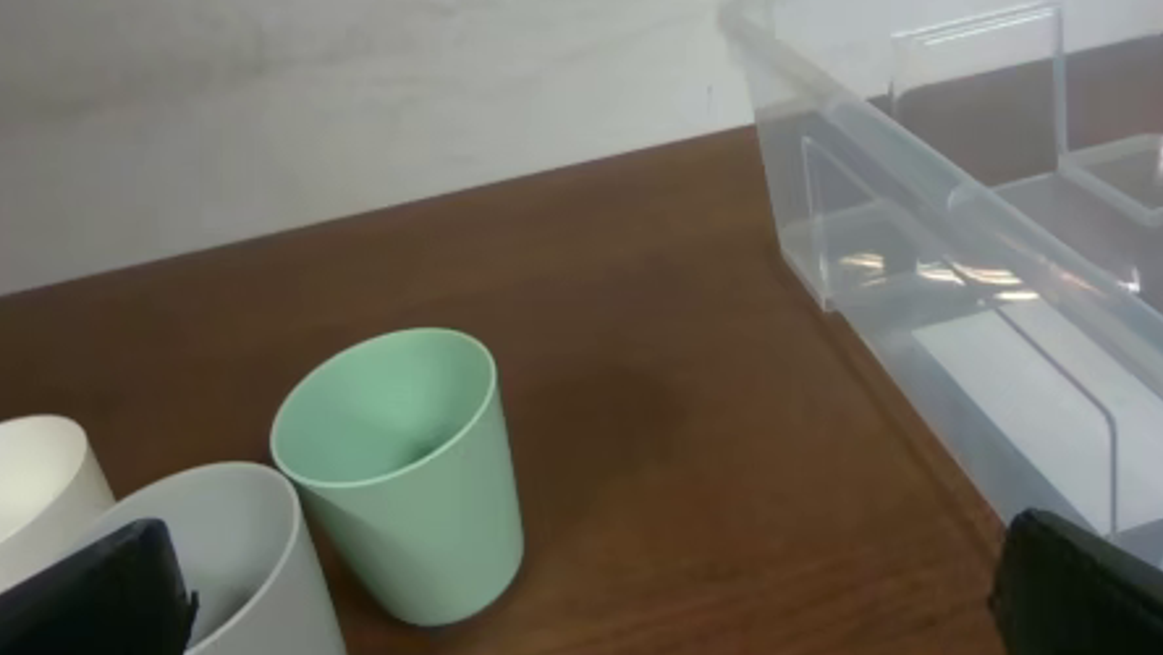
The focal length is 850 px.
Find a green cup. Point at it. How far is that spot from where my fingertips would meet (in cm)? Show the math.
Where the fingertips would meet: pixel (592, 563), depth ≈ 9.5 cm
Green cup: pixel (391, 444), depth ≈ 32.6 cm
Forward = object depth - fingertip depth = 32.6 - 9.5 = 23.1 cm
Right of the fingertips ≈ -7.9 cm
Down from the fingertips ≈ 3.6 cm
Distance = √(forward² + right² + down²) = √(23.1² + (-7.9)² + 3.6²) = 24.7 cm
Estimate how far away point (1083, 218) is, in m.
0.44
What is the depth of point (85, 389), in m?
0.49
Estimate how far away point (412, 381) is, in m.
0.32
